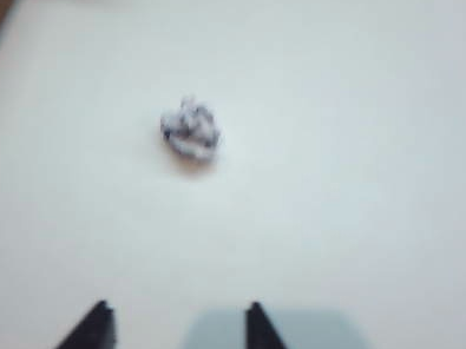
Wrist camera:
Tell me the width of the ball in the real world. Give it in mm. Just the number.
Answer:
30
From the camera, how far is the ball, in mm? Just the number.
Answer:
305
